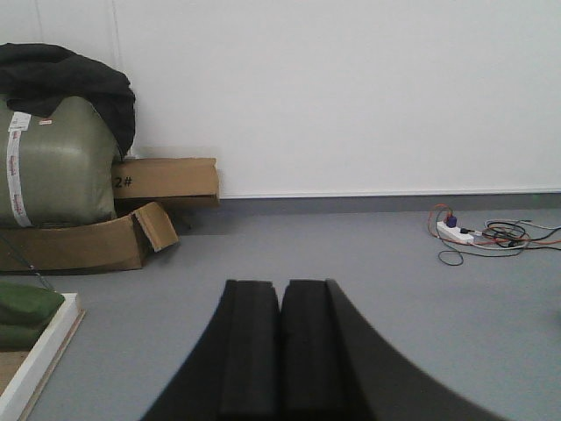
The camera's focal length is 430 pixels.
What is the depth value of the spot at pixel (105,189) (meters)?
1.79 metres

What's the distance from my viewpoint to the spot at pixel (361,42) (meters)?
2.11 metres

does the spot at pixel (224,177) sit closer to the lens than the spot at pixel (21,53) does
nope

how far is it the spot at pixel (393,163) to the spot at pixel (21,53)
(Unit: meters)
1.83 metres

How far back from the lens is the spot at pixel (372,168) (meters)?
2.36 metres

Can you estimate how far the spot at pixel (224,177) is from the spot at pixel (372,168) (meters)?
0.80 metres

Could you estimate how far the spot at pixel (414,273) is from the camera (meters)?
1.85 metres

